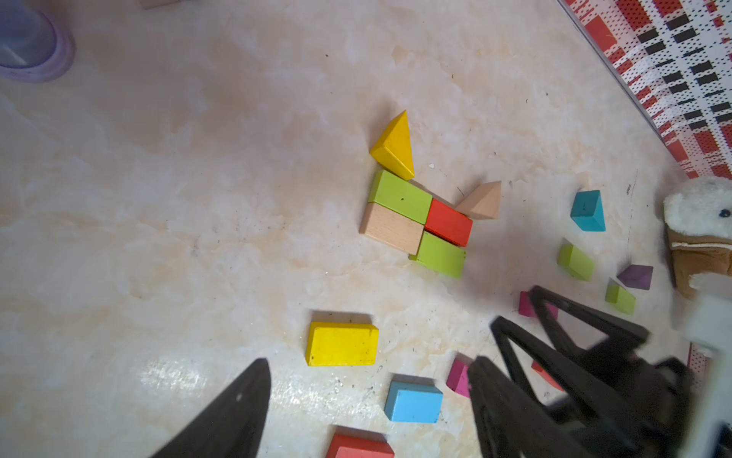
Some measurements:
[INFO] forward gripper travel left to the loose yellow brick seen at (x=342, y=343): 9 centimeters
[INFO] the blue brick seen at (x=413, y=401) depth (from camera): 25 centimeters
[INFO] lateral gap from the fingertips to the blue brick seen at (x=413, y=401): Right by 4 centimeters
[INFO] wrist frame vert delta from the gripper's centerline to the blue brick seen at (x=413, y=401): Down by 17 centimeters
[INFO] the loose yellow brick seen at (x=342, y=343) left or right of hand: Left
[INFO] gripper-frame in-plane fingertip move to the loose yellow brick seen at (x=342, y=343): Left by 2 centimeters, down by 9 centimeters
